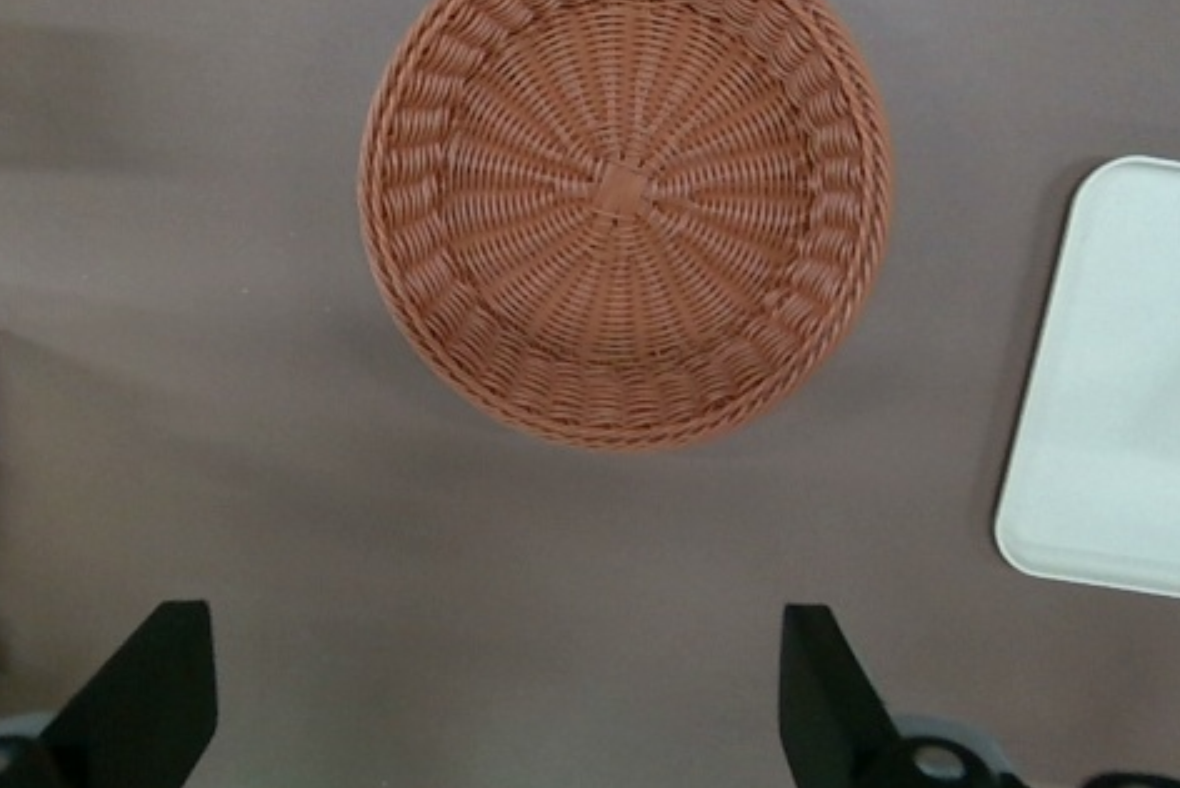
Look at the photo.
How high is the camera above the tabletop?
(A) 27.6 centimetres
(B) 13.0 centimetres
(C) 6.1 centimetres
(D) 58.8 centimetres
D

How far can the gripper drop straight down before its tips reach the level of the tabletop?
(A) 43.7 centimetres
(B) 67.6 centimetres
A

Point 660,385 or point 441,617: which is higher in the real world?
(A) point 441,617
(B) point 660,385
B

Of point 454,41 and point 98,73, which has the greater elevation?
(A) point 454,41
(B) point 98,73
A

